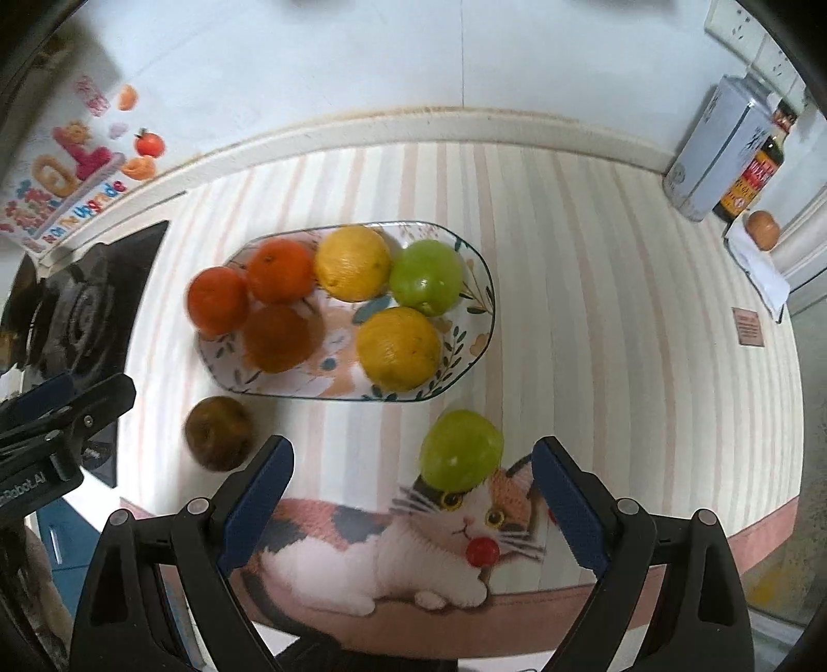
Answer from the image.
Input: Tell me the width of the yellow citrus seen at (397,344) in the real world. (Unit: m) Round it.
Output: 0.06 m
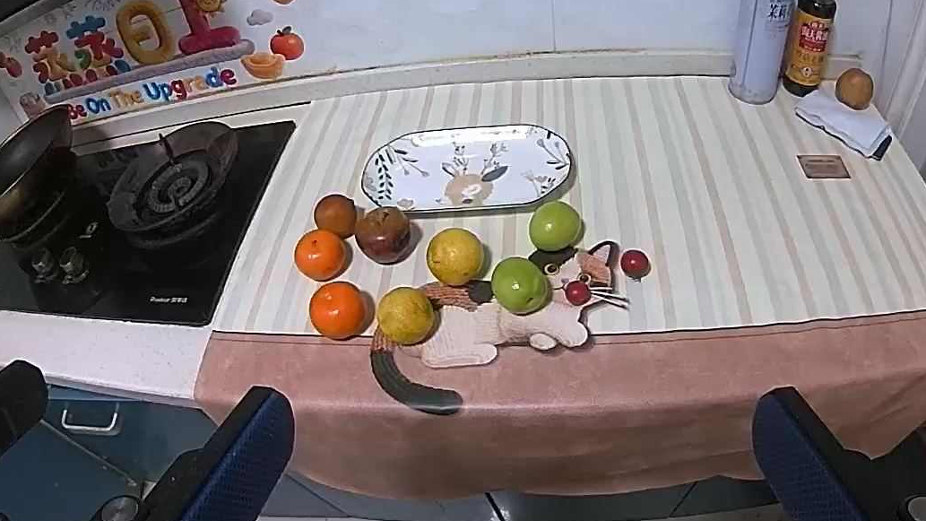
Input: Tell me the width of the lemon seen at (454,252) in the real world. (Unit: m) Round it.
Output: 0.06 m
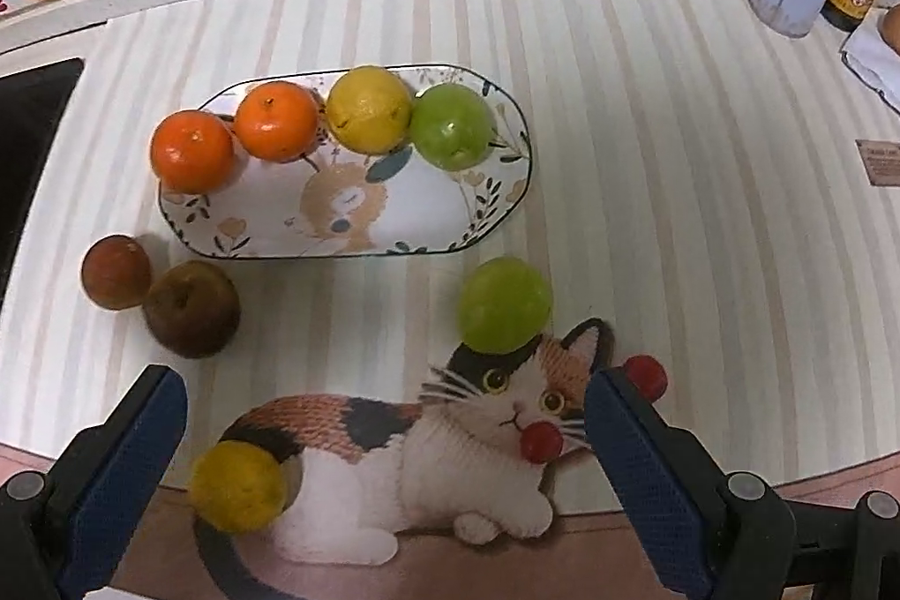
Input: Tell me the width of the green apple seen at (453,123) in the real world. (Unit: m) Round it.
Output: 0.06 m
